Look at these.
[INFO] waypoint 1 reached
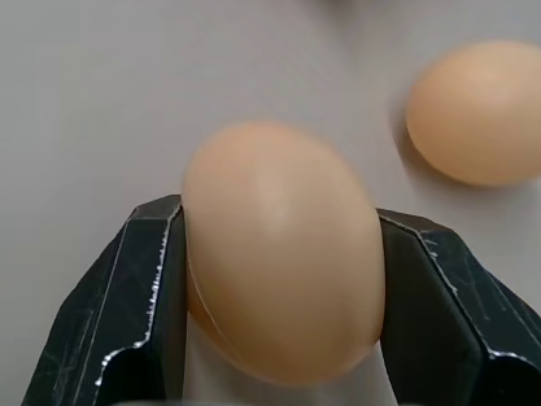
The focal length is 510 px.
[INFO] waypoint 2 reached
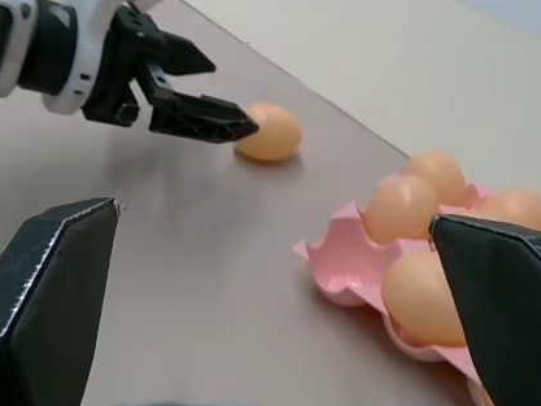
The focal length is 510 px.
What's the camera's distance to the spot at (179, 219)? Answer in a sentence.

Measured from the camera, the spot at (179, 219) is 311mm away.

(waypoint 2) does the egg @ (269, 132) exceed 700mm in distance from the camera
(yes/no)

No.

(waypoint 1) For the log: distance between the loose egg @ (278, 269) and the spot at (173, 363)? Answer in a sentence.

The real-world distance between the loose egg @ (278, 269) and the spot at (173, 363) is approximately 21mm.

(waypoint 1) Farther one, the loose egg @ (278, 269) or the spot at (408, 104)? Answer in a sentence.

Of the two, the loose egg @ (278, 269) and the spot at (408, 104), the farther is the spot at (408, 104).

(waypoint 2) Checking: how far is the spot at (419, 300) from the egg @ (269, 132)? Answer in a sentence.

The real-world distance between the spot at (419, 300) and the egg @ (269, 132) is approximately 154mm.

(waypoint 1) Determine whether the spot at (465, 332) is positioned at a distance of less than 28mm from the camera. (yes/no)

No.

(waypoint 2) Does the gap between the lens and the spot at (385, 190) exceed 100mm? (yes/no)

Yes.

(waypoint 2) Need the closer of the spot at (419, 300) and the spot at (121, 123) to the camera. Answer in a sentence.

Between the spot at (419, 300) and the spot at (121, 123), the lens is nearest to the spot at (419, 300).

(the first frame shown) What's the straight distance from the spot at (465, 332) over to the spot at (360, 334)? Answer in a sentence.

The real-world distance between the spot at (465, 332) and the spot at (360, 334) is approximately 22mm.

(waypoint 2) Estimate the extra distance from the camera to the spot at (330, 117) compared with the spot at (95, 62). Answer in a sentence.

Along the optical axis, the spot at (330, 117) lies beyond the spot at (95, 62) by 162mm.

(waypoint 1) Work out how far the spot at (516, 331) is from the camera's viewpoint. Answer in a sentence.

From where the picture was taken, the spot at (516, 331) is about 66mm away.

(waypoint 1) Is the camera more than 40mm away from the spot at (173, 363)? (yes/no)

Yes.

